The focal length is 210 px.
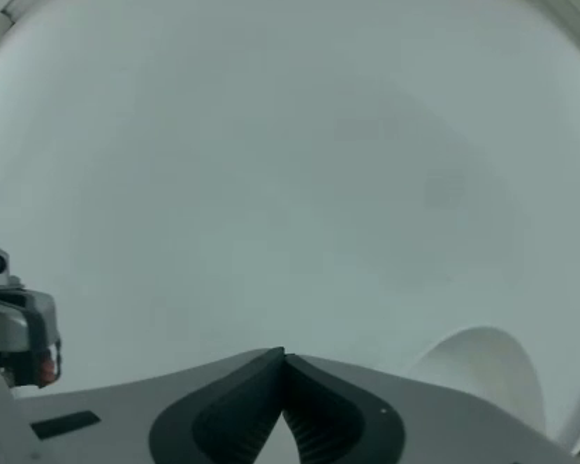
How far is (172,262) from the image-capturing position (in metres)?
0.234

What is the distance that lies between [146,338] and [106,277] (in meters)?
0.102

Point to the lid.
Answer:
(492, 373)

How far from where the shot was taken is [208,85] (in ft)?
0.836

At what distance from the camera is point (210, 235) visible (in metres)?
0.237

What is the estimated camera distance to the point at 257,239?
237 millimetres

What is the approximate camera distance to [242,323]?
0.228 meters

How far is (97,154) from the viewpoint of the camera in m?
0.246

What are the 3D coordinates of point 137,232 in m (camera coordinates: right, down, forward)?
(-0.196, -0.002, 0.237)

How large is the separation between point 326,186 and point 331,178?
13mm

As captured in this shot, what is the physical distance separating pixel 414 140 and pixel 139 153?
14.60 inches

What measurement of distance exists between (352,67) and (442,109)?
0.475ft

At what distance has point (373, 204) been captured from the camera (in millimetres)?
240

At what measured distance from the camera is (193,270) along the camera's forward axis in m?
0.233

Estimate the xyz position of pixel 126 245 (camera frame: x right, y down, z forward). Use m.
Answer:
(-0.215, 0.014, 0.235)
